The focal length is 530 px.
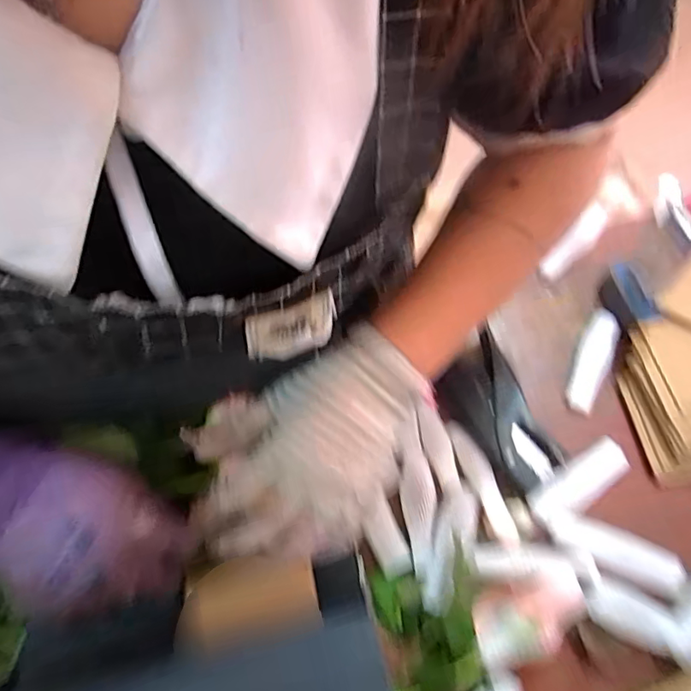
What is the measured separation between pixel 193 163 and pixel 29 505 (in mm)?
194

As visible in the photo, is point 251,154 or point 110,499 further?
point 110,499

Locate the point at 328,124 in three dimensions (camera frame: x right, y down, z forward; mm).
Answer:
(-6, -78, 186)

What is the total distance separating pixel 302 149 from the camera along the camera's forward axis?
0.615 feet

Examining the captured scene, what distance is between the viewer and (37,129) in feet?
0.511

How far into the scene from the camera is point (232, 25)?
0.159 m

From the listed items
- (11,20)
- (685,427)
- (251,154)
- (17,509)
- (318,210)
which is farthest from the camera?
(685,427)

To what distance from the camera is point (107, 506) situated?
26.3 cm

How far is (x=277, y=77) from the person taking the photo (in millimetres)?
168

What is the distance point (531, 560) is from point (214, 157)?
338 mm

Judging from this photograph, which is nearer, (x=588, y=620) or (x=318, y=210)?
(x=318, y=210)

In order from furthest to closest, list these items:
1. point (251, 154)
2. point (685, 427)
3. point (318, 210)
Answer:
point (685, 427), point (318, 210), point (251, 154)

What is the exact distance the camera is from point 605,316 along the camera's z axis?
474 mm

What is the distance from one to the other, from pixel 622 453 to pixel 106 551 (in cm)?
37.9

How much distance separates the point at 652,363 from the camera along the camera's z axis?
434 millimetres

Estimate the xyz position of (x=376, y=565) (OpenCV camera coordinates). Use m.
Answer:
(0.023, 0.160, 0.383)

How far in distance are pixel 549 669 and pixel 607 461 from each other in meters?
0.162

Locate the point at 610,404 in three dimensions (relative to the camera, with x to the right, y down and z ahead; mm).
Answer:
(226, 51, 450)

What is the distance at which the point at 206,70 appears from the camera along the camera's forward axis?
0.542 ft

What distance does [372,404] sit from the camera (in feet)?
1.002

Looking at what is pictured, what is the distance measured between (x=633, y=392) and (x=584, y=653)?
0.204 meters

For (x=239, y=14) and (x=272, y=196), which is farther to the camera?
(x=272, y=196)

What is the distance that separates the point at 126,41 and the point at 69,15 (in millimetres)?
17
